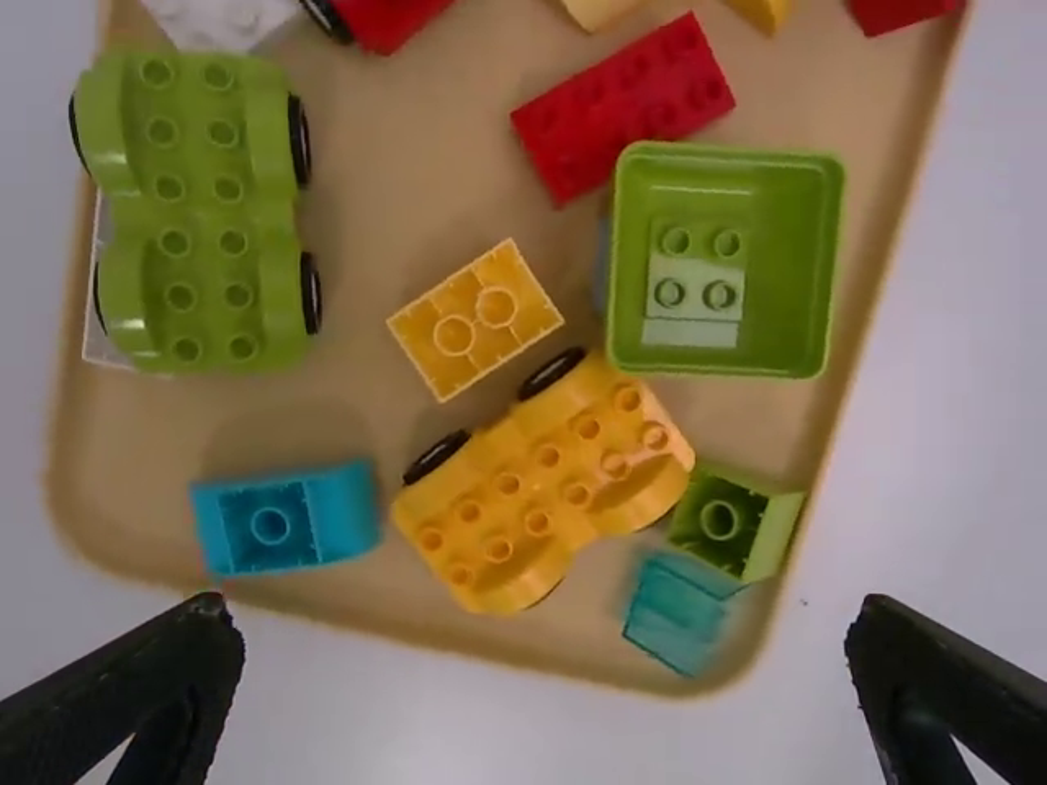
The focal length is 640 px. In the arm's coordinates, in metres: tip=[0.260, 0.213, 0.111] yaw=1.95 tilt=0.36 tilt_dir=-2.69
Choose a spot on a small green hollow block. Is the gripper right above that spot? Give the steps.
Small green hollow block: at (732, 520)
Spot straight below the gripper: (549, 466)
Offset right in the image ≈ 0.064 m
Offset up in the image ≈ -0.022 m
Image right, in the arm's axes = (cos(yaw), sin(yaw)) = (cos(1.95), sin(1.95)) = (-0.370, 0.929)
Image up, in the arm's axes = (-sin(yaw), cos(yaw)) = (-0.929, -0.370)
Move = offset right · image right + offset up · image up = 0.064 · (-0.370, 0.929) + (-0.022) · (-0.929, -0.370) = (-0.003, 0.068) m
New position = tip + move = (0.260, 0.213) + (-0.003, 0.068) = (0.257, 0.281) m
Length of the move = √((-0.003)² + 0.068²) = 0.068 m
Lined up (within 0.02 m)? 0.068 ≥ 0.02, so no
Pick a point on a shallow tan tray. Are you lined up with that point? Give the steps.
Shallow tan tray: at (411, 182)
Spot straight below the gripper: (549, 466)
Offset right in the image ≈ -0.048 m
Offset up in the image ≈ 0.096 m
Image right, in the arm's axes = (cos(yaw), sin(yaw)) = (cos(1.95), sin(1.95)) = (-0.370, 0.929)
Image up, in the arm's axes = (-sin(yaw), cos(yaw)) = (-0.929, -0.370)
Move = offset right · image right + offset up · image up = -0.048 · (-0.370, 0.929) + 0.096 · (-0.929, -0.370) = (-0.071, -0.080) m
New position = tip + move = (0.260, 0.213) + (-0.071, -0.080) = (0.189, 0.133) m
Length of the move = √((-0.071)² + (-0.080)²) = 0.107 m
Lined up (within 0.02 m)? 0.107 ≥ 0.02, so no
